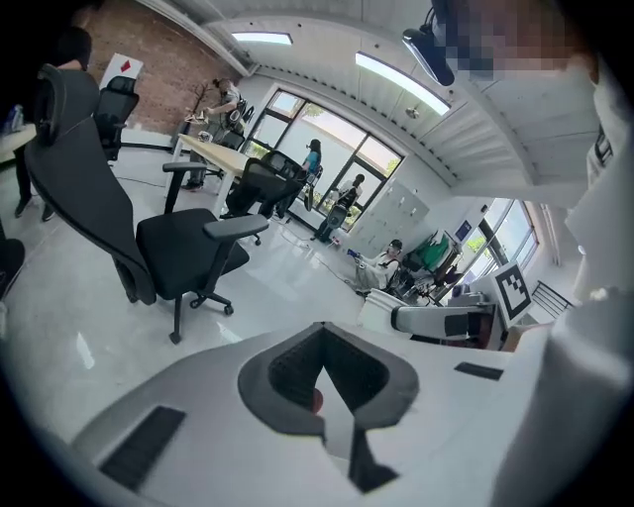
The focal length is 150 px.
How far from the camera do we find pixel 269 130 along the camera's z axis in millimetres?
3066

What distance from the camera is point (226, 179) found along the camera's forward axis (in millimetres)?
1058

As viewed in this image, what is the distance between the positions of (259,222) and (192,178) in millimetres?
2087

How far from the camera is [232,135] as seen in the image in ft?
7.436

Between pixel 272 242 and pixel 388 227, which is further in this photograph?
pixel 388 227

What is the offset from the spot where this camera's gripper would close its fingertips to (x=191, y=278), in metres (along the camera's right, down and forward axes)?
(-0.516, 0.057, 0.376)

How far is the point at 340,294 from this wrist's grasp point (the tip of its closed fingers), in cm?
192.4

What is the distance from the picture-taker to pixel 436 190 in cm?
266.0

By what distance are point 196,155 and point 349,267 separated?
3.096m

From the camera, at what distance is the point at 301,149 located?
123.77 inches

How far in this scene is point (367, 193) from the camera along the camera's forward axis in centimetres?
327.2

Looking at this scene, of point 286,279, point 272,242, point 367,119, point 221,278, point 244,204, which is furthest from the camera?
point 367,119

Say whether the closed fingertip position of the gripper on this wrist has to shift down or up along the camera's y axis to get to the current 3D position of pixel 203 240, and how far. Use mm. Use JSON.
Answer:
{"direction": "up", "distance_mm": 111}

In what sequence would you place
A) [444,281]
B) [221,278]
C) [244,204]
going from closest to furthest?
[221,278] < [244,204] < [444,281]

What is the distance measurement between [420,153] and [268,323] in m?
3.873

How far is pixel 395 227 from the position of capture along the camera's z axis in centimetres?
270.7

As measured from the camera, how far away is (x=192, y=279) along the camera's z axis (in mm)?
489

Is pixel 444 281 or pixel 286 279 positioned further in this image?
pixel 444 281

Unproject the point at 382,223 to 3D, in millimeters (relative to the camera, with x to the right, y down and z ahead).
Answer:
(1229, -541, 2725)

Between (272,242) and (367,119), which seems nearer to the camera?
(272,242)

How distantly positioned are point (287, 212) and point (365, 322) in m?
3.434

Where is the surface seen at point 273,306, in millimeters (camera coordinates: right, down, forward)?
(-377, 462, 1177)

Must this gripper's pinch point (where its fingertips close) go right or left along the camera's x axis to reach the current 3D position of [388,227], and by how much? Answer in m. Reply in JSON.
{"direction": "right", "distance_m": 1.345}

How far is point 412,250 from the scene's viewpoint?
3131 millimetres

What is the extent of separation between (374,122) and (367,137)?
0.430m

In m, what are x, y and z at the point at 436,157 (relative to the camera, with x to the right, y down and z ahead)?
(2.517, -2.010, 2.404)

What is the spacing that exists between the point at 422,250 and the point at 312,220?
258.5 cm
